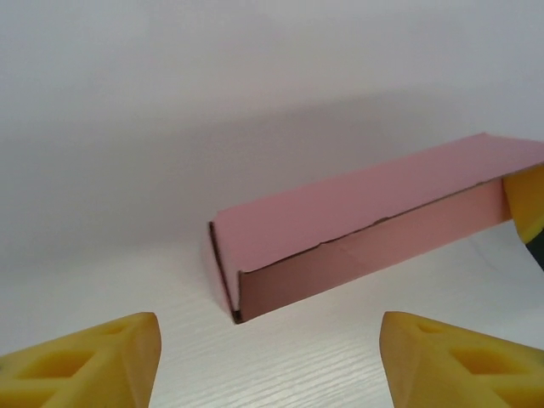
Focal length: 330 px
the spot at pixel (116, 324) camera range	8.3cm.
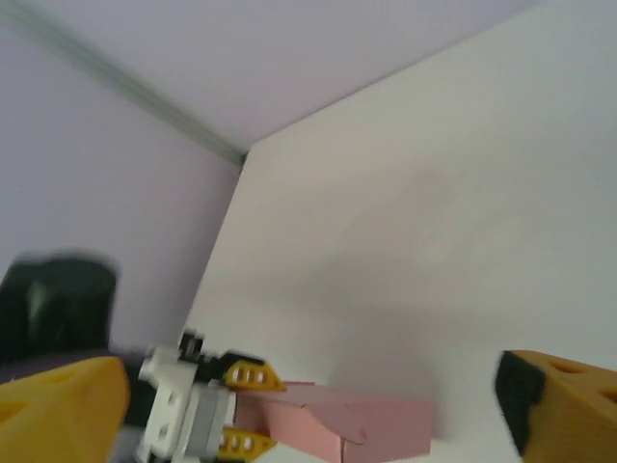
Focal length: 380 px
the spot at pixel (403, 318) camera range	39.8cm.
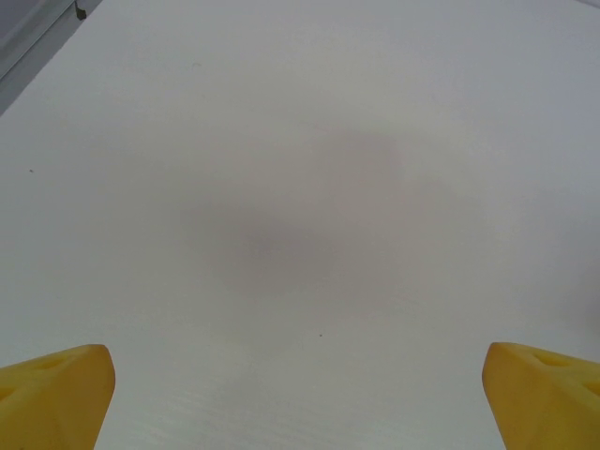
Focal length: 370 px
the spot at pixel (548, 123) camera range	34.6cm.
